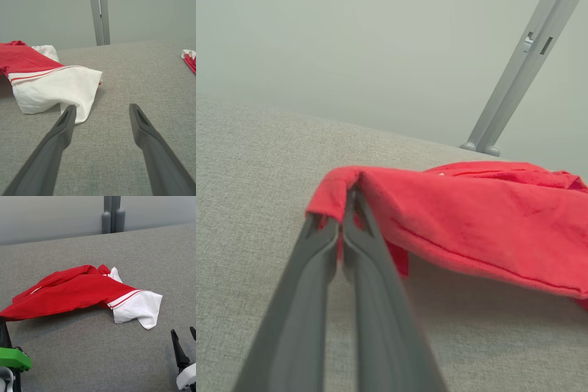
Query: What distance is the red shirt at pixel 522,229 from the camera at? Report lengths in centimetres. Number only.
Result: 18.5
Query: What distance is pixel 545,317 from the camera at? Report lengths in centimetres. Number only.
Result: 25.2
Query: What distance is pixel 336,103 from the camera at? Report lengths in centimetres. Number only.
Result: 68.7
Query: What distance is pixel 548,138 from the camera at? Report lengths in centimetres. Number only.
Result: 79.7
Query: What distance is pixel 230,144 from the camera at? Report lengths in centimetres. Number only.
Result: 29.0
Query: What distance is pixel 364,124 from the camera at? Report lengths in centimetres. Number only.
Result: 72.8
